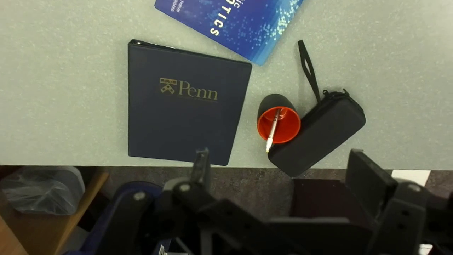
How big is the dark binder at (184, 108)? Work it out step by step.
Actual size ≈ 25.8 cm
Opposite edges: (129, 97), (238, 119)
Size in the image = √((238 − 129)² + (119 − 97)²) = 111 px
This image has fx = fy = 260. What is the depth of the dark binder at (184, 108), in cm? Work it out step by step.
Distance from the camera = focal length × actual size ÷ size in the image = 260 × 25.8 ÷ 111 = 60.4 cm
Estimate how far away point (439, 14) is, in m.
0.494
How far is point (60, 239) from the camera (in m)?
1.333
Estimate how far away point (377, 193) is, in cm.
12.9
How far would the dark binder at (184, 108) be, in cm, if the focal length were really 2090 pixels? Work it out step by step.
Distance from the camera = focal length × actual size ÷ size in the image = 2090 × 25.8 ÷ 111 = 485.8 cm
